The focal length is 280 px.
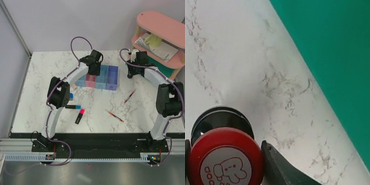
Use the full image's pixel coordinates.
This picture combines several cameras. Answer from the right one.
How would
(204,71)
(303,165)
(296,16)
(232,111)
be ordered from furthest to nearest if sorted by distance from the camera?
(303,165), (204,71), (296,16), (232,111)

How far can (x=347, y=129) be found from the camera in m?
0.214

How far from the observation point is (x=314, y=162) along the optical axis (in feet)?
0.807

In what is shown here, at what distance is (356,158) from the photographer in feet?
0.834

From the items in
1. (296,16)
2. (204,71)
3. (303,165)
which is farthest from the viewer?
(303,165)

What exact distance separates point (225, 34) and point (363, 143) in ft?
0.436

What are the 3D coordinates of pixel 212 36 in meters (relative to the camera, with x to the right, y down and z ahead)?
(-0.051, -0.045, 0.223)

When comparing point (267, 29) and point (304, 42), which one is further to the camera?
point (267, 29)

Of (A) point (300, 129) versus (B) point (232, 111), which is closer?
(B) point (232, 111)

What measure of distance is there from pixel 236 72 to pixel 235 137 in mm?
114

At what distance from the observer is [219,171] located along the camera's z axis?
0.118m

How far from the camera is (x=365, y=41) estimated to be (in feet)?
0.702

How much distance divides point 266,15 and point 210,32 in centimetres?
4.6

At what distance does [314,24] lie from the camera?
0.673 feet

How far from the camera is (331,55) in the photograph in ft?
0.685

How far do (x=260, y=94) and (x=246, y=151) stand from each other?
0.379 ft

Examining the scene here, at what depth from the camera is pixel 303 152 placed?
24.4 centimetres

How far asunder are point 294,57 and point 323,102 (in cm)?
4.5

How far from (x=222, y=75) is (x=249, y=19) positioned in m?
0.050

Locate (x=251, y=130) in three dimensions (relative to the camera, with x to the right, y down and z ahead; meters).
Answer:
(-0.015, 0.022, 0.164)

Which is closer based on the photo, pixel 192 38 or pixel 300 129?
pixel 192 38

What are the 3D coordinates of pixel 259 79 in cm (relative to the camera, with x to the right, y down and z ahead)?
(-1.5, -1.0, 23.3)

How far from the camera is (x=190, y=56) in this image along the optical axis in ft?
0.721
